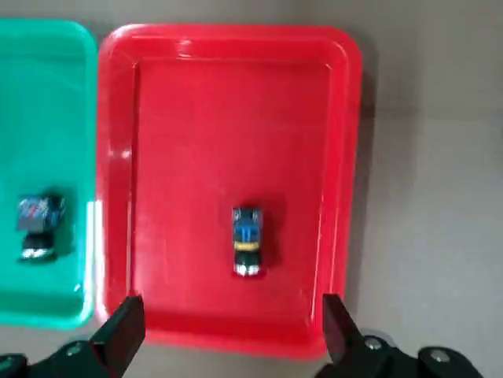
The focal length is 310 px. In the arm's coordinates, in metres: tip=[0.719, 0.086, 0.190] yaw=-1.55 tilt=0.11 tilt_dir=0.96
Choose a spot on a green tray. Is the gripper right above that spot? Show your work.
Green tray: at (48, 57)
Where the gripper would land: (258, 237)
Error right in the image ≈ -0.242 m
Error up in the image ≈ 0.198 m
Image right, in the arm's axes = (cos(yaw), sin(yaw)) = (cos(-1.55), sin(-1.55)) = (0.021, -1.000)
Image up, in the arm's axes = (-sin(yaw), cos(yaw)) = (1.000, 0.021)
Move = error right × image right + error up × image up = -0.242 × (0.021, -1.000) + 0.198 × (1.000, 0.021) = (0.193, 0.246) m
Goal = tip + move = (0.719, 0.086) + (0.193, 0.246) = (0.912, 0.332) m
Length of the move = √(0.193² + 0.246²) = 0.313 m
Lined up (within 0.02 m)? 0.313 ≥ 0.02, so no
